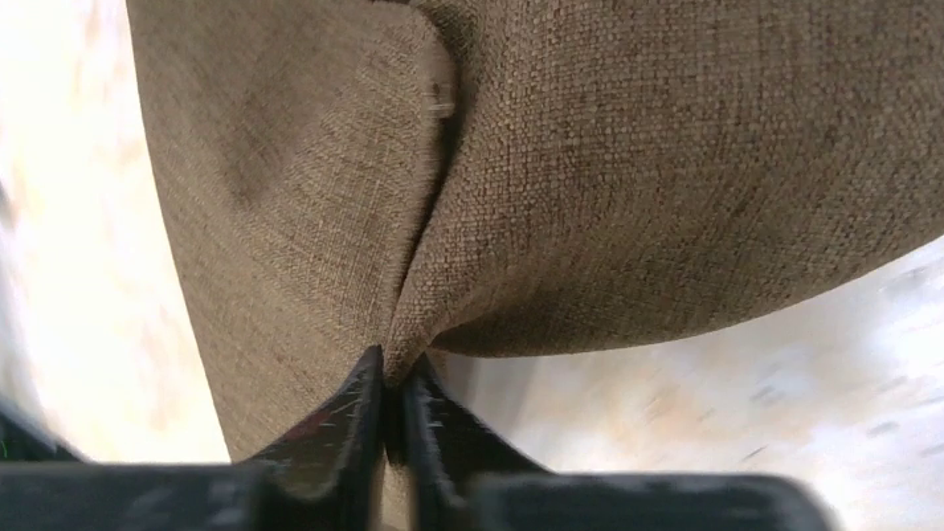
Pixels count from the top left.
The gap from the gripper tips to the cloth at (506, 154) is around 0.058 m.
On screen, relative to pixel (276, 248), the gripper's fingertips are lower.
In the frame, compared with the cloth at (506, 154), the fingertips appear lower.
